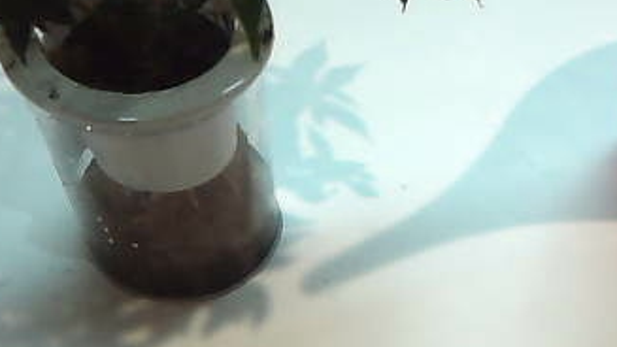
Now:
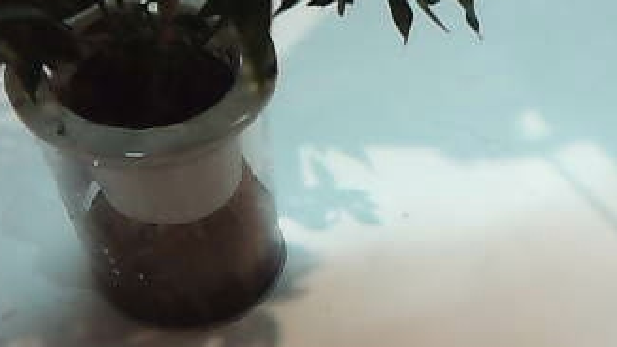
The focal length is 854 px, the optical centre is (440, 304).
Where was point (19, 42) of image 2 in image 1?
[7, 1]
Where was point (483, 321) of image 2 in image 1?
[481, 294]
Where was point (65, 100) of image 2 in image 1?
[57, 64]
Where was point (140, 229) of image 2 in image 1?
[133, 197]
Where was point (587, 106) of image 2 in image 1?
[588, 77]
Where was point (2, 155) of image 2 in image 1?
out of view
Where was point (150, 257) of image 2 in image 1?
[143, 226]
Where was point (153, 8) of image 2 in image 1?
out of view
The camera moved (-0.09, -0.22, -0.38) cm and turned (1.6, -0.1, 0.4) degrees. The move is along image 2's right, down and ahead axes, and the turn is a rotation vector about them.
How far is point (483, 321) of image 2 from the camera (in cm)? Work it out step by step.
Match in image 1: (481, 294)
Lens distortion: small
Corrected for the turn = (481, 294) rotated by (-1.6, 0.1, -0.4) degrees = (483, 318)
Disparity in y = 318 - 321 = -3 px, too small to triangulate
Estimated depth ≈ 47.4 cm
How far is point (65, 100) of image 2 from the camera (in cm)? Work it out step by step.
Match in image 1: (57, 64)
Lens distortion: small
Corrected for the turn = (57, 64) rotated by (-1.6, 0.1, -0.4) degrees = (60, 92)
Disparity in y = 92 - 100 = -8 px, too small to triangulate
Estimated depth ≈ 35.4 cm
